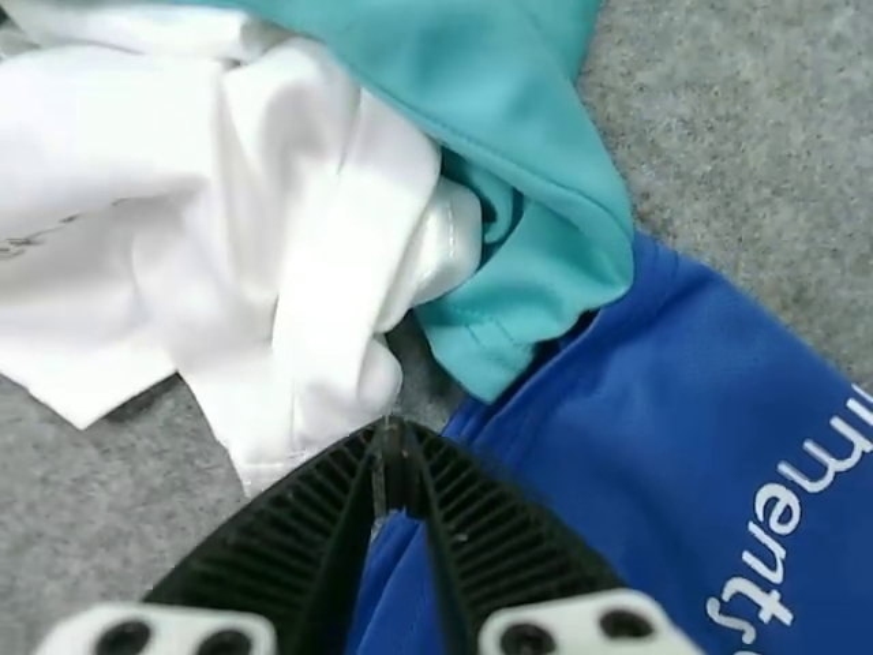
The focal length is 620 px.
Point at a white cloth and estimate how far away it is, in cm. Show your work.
Position in the image: (220, 224)
Edge pixels: (240, 66), (240, 476)
Apparent span = 476 − 66 = 410 px
Actual span ≈ 9.4 cm
Distance from the camera = focal length × actual span / apparent span = 620 × 9.4 / 410 = 14.2 cm
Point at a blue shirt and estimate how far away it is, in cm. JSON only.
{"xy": [689, 437], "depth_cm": 15.2}
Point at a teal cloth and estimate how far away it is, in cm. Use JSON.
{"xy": [483, 71], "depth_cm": 12.6}
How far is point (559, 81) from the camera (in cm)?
13.7
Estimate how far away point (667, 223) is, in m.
0.171
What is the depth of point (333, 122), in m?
0.132
